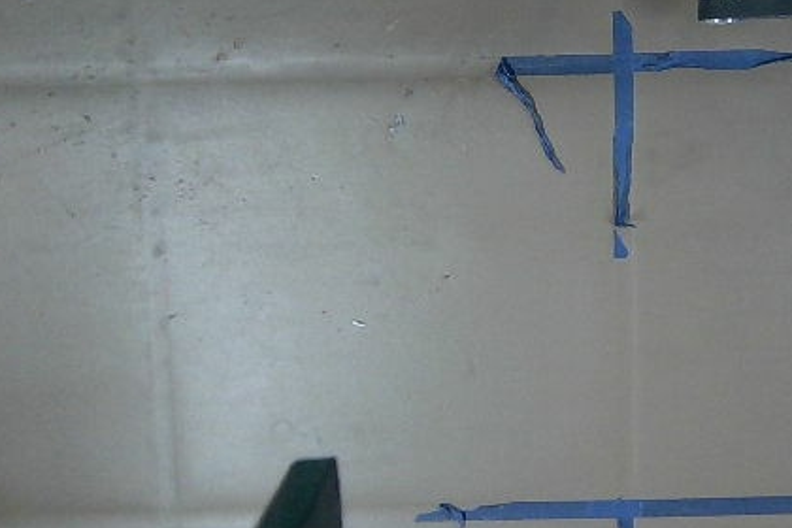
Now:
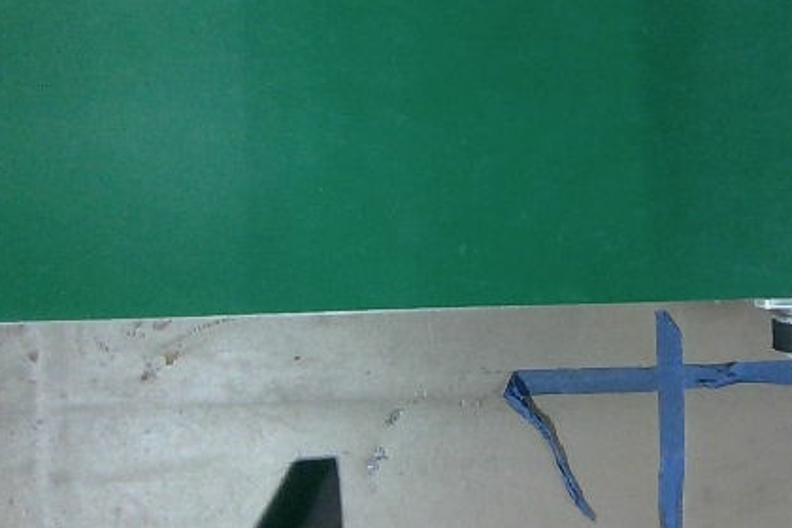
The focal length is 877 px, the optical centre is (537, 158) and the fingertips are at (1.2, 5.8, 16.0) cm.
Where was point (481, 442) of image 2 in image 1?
[477, 111]
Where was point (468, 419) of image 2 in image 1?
[467, 93]
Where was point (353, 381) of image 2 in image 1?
[380, 64]
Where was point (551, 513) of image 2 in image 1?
[531, 167]
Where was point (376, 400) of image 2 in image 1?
[397, 78]
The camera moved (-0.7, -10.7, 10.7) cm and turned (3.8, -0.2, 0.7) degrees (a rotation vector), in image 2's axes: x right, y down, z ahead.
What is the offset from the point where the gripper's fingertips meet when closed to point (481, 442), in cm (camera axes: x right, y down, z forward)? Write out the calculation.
In image 1: (477, 111)
Lens distortion: small
Without the rotation = (477, 111) rotated by (-3.8, 0.2, -0.7) degrees = (480, 170)
Parallax in y = 170 − 442 = -272 px
Pixels from centre = 170 − 158 = 12 px
Depth = (focal length × move down − pixels from centre × move ahead) / parallax = (877 × (-10.7) − 12 × 10.7) / (-272) = (-9383.9 − 128.4) / (-272) = -9512.3 / (-272) = 35.0 cm
Right of the camera = (x − centre x) × depth / focal length = (481 − 537) × 35.0 / 877 = -2.2 cm
Down from the camera = (y − centre y) × depth / focal length = (442 − 158) × 35.0 / 877 = 11.3 cm
From the fingertips = (right, down, depth) − fingertips = (-2.2, 11.3, 35.0) − (1.2, 5.8, 16.0) = (-3.4, 5.5, 19.0) cm
Between the fingers? no
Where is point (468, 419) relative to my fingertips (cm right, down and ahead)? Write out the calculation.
In image 1: (467, 93)
Lens distortion: small
Without the rotation = (467, 93) rotated by (-3.8, 0.2, -0.7) degrees = (470, 152)
Parallax in y = 152 − 419 = -267 px
Pixels from centre = 152 − 158 = -6 px
Depth = (focal length × move down − pixels from centre × move ahead) / parallax = (877 × (-10.7) − (-6) × 10.7) / (-267) = (-9383.9 − (-64.2)) / (-267) = -9319.7 / (-267) = 34.9 cm
Right of the camera = (x − centre x) × depth / focal length = (468 − 537) × 34.9 / 877 = -2.7 cm
Down from the camera = (y − centre y) × depth / focal length = (419 − 158) × 34.9 / 877 = 10.4 cm
From the fingertips = (right, down, depth) − fingertips = (-2.7, 10.4, 34.9) − (1.2, 5.8, 16.0) = (-3.9, 4.6, 18.9) cm
Between the fingers? no
